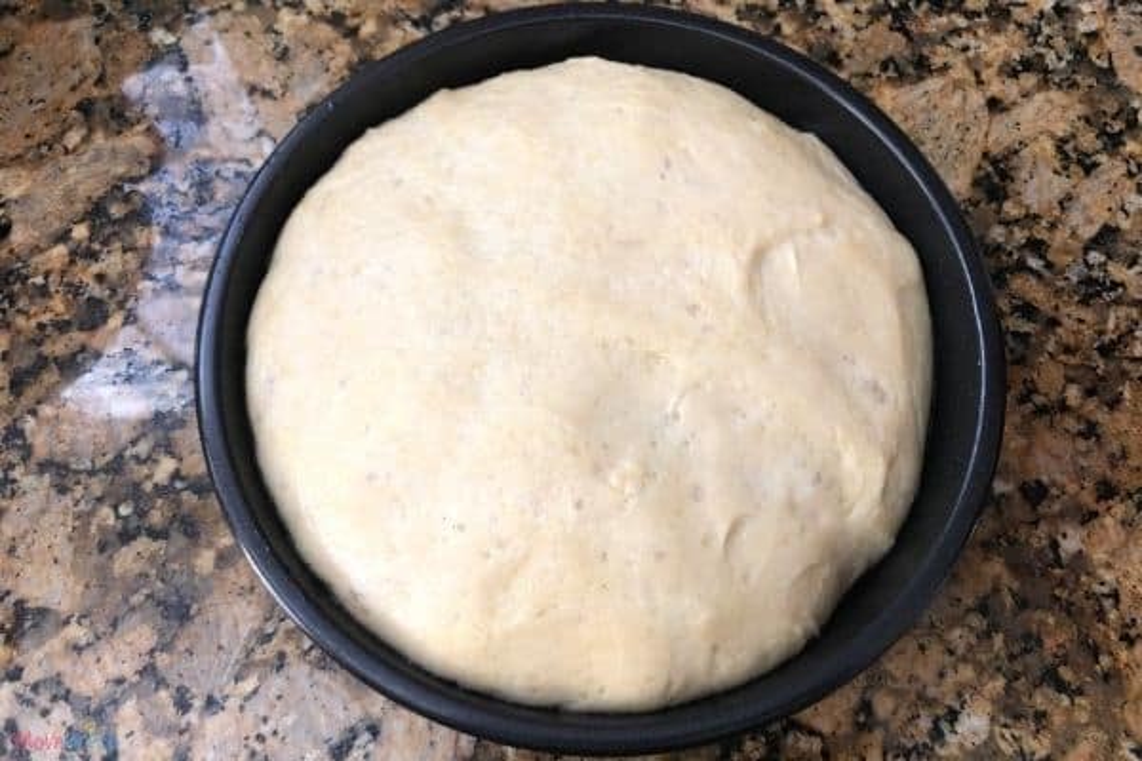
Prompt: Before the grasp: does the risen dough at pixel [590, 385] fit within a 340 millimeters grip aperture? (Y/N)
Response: Y.

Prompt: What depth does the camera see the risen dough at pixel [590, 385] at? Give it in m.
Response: 0.501

